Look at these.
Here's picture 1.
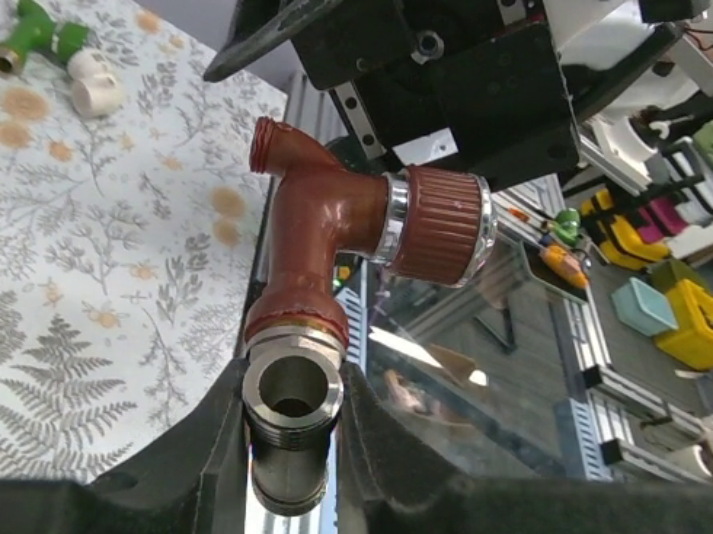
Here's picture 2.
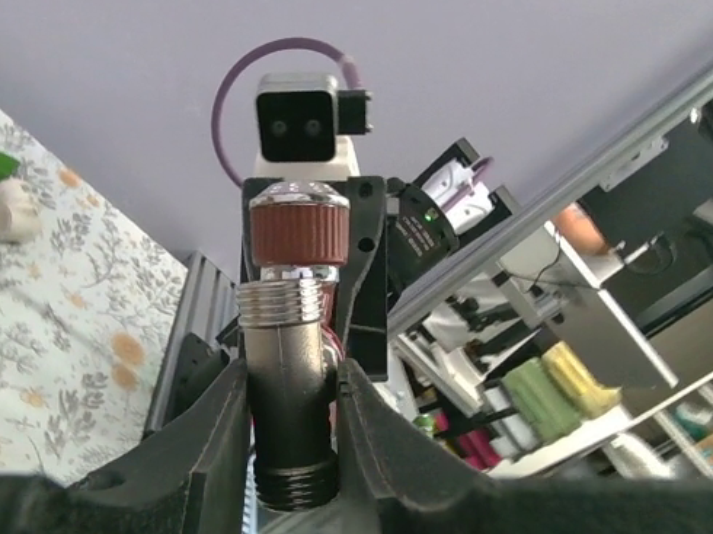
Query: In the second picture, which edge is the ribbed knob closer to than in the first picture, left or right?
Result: left
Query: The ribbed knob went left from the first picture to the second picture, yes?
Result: yes
